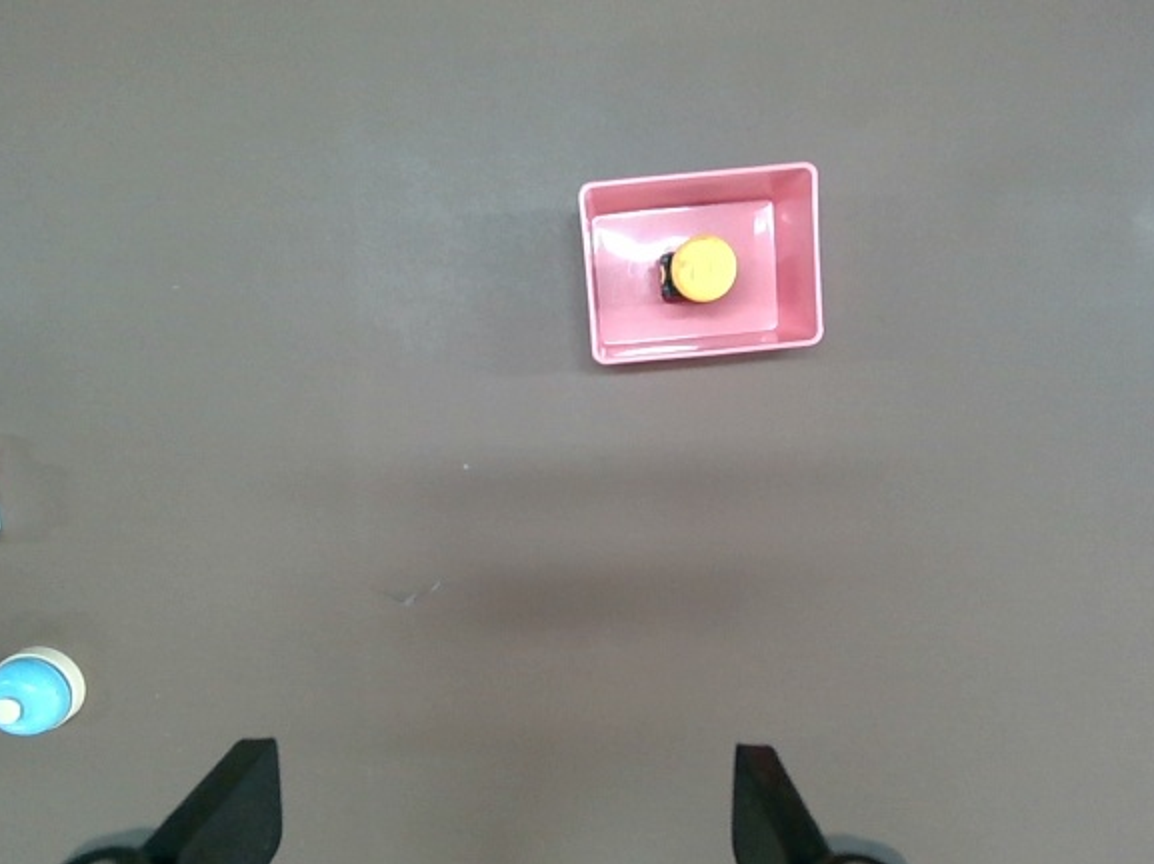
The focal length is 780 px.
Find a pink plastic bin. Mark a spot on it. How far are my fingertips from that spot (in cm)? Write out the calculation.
Where the fingertips would meet: pixel (514, 764), depth ≈ 16.4 cm
Pink plastic bin: pixel (763, 209), depth ≈ 52.8 cm
Forward = object depth − fingertip depth = 52.8 − 16.4 = 36.4 cm
Right of the fingertips ≈ 14.6 cm
Down from the fingertips ≈ -24.8 cm
Distance = √(forward² + right² + down²) = √(36.4² + 14.6² + (-24.8)²) = 46.4 cm
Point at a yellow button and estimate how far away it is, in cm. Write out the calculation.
Pixel: (705, 265)
Opposite edges: (671, 268), (737, 268)
Size in the image = 737 − 671 = 66 px
Physical size ≈ 4.0 cm
Depth = focal length × physical size / size in the image = 780 × 4.0 / 66 = 47.3 cm
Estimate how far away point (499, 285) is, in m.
0.543
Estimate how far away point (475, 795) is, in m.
0.615
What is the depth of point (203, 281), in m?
0.541
